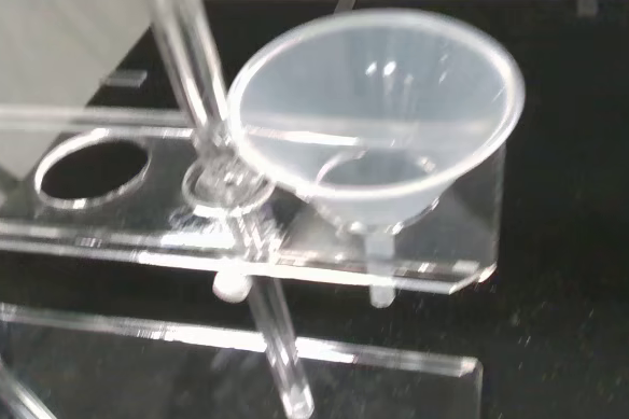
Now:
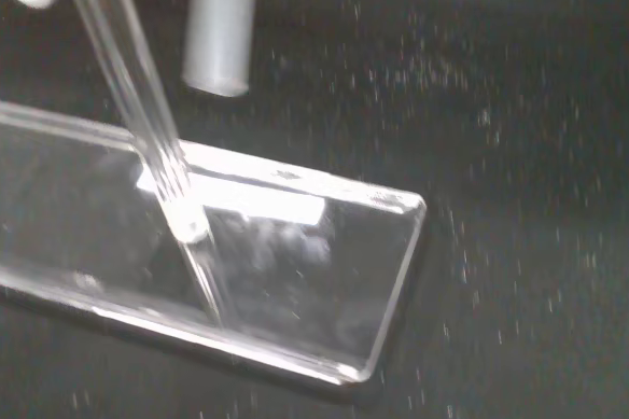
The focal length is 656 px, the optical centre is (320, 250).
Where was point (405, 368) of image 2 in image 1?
out of view
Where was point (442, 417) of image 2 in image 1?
out of view
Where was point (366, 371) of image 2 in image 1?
out of view
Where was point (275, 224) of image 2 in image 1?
[364, 395]
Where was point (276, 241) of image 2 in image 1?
[369, 411]
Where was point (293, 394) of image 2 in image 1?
out of view
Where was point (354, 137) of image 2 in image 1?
[416, 310]
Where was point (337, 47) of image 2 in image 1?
hidden
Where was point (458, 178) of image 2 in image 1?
[507, 341]
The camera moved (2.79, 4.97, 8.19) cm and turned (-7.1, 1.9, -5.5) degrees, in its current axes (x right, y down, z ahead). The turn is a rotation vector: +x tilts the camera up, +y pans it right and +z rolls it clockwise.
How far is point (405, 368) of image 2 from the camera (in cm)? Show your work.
Match in image 1: out of view, so can't triangulate
Depth by eye ≈ 26.3 cm
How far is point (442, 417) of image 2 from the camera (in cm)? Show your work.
Match in image 1: out of view, so can't triangulate
Depth by eye ≈ 25.1 cm
